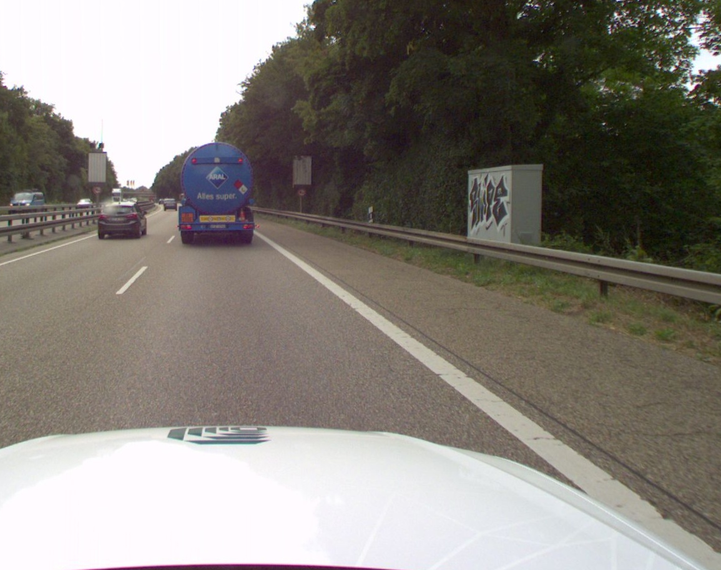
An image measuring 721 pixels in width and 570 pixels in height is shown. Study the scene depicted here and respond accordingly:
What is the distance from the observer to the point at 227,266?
1355cm

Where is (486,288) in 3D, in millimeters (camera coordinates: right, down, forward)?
(1957, 6, 11059)

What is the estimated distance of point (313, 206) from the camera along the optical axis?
146 ft

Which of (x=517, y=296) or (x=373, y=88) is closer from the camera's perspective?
(x=517, y=296)

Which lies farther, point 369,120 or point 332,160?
point 332,160

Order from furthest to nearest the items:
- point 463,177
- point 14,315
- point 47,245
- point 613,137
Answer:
point 613,137 > point 47,245 > point 463,177 > point 14,315

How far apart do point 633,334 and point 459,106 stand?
12900 mm

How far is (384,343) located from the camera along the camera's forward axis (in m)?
6.71

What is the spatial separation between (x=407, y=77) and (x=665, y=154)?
742 centimetres

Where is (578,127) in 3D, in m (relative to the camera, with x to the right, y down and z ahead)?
(6.15, -4.65, 19.44)

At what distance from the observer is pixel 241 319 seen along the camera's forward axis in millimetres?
7686

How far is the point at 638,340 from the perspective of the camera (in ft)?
24.4

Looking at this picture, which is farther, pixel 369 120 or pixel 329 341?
pixel 369 120

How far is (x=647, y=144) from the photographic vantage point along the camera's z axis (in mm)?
19120

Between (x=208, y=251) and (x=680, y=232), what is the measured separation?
1292cm

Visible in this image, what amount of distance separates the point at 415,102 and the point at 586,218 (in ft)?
19.9

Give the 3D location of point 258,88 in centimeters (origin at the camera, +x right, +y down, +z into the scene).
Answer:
(-669, -1275, 3861)

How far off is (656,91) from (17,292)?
809 inches

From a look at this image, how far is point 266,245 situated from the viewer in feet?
65.8

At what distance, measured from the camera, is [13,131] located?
61.7 m

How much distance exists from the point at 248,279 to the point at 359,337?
5011 millimetres

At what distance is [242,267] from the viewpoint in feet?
43.8

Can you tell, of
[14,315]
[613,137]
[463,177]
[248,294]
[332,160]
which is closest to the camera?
[14,315]
